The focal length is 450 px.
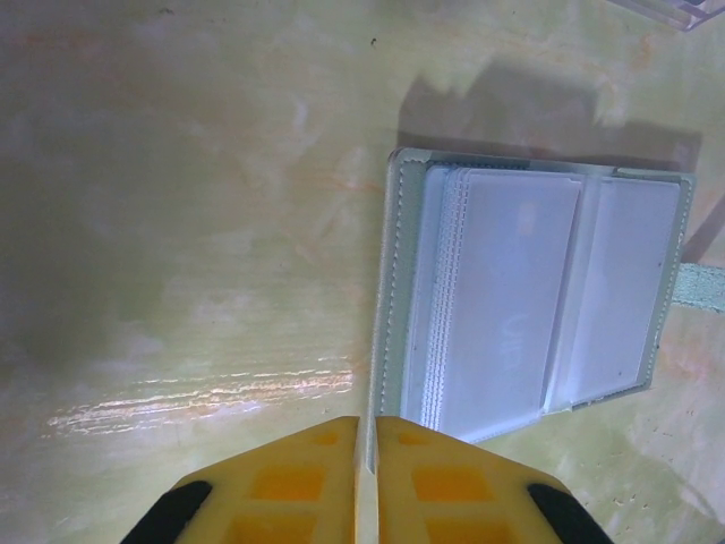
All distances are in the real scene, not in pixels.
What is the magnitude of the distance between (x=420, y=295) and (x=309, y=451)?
7.1cm

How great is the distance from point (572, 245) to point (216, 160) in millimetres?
125

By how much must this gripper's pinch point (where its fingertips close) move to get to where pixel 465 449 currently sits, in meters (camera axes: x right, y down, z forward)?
(0.016, 0.000, -0.021)

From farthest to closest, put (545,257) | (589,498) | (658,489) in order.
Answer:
(658,489) > (589,498) > (545,257)

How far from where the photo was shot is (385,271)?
0.449ft

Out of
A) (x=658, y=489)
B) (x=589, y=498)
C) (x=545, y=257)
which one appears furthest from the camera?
(x=658, y=489)

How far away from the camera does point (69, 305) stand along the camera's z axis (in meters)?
0.100

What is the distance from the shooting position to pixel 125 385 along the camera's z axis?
0.359 ft

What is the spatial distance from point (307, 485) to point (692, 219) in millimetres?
230

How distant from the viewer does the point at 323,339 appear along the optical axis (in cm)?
13.3

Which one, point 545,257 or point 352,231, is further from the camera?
point 545,257

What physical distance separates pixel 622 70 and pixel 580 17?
0.101ft

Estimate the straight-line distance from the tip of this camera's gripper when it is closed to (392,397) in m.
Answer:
0.055

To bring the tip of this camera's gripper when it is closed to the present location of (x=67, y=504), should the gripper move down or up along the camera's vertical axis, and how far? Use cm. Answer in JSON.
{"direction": "down", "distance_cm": 2.8}

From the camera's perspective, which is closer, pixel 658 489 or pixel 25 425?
pixel 25 425

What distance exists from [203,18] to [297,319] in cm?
7.8

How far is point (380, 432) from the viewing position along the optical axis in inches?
3.17

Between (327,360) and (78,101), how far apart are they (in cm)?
9.1

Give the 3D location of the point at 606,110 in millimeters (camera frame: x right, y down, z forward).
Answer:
(93, -61, 167)

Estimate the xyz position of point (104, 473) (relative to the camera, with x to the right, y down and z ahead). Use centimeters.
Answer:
(-6.6, 5.1, 11.2)

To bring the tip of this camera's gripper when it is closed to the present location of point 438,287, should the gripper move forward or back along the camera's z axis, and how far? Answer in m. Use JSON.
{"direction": "forward", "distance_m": 0.041}

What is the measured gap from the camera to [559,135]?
159 mm

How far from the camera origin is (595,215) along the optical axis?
0.542 feet

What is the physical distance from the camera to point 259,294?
0.395ft

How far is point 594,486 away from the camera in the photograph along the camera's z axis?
232 millimetres

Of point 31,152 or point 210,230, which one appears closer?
point 31,152

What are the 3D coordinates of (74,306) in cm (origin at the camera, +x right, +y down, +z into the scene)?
(-6.6, 0.8, 10.0)
